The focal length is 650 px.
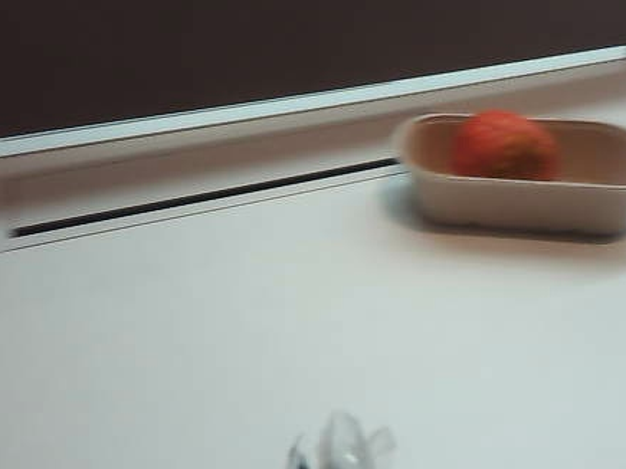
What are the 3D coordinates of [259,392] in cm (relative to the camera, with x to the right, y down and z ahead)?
(-2.8, 8.3, 34.8)

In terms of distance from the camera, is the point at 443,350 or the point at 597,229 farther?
the point at 597,229

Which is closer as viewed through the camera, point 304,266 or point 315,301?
point 315,301

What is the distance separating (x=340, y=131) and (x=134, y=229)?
0.727 ft

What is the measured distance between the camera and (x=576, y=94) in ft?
2.193

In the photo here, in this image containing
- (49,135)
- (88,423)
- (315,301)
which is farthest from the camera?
(49,135)

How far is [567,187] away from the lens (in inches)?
16.33

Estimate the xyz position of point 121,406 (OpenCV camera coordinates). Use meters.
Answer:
(-0.097, 0.088, 0.347)

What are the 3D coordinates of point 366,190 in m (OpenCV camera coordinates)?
(0.043, -0.035, 0.521)

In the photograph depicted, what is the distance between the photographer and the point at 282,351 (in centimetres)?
37.2

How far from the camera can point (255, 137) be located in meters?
0.614

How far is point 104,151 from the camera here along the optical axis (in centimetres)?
60.0

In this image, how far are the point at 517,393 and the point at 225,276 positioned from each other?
201mm

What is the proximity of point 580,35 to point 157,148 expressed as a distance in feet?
1.547

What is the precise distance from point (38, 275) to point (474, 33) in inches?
18.41

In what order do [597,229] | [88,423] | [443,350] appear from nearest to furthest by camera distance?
1. [88,423]
2. [443,350]
3. [597,229]

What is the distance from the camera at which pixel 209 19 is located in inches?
22.52

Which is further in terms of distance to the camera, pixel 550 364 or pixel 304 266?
pixel 304 266

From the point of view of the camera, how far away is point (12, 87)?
55.9 cm

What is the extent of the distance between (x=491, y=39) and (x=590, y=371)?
1.423 ft

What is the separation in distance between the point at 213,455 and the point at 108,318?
13.0 cm

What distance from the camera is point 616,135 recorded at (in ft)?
1.590

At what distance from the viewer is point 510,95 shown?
675 millimetres
